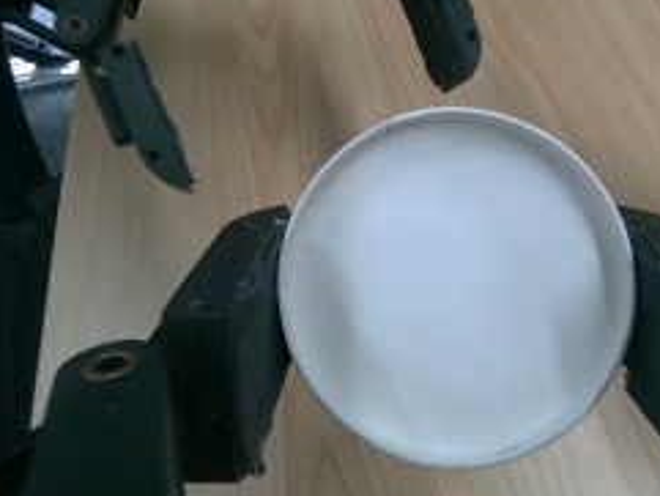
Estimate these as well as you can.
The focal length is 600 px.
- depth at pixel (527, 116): 26.5cm
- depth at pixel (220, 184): 27.0cm
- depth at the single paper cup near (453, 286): 8.6cm
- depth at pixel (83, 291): 25.1cm
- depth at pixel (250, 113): 29.1cm
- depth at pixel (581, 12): 29.9cm
